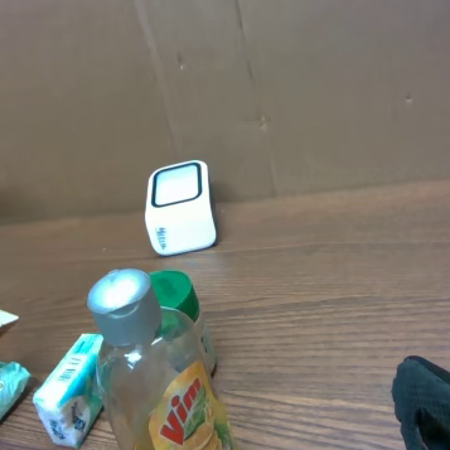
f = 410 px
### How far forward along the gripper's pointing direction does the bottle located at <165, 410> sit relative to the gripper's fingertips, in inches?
Approximately 3 in.

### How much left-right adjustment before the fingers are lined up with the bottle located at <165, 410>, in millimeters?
Left by 17 mm.

